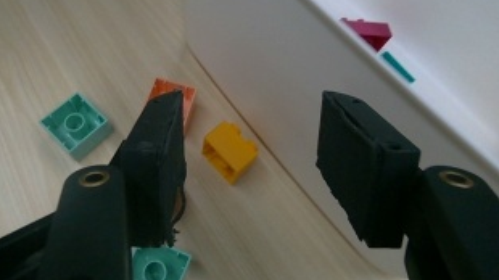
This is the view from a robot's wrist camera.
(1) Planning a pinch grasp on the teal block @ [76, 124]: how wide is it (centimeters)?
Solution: Approximately 3.4 cm
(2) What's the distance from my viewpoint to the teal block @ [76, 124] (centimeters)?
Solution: Approximately 23.8 cm
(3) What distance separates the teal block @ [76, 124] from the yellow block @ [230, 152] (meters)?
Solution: Approximately 0.107 m
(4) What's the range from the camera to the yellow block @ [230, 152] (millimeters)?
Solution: Approximately 221 mm
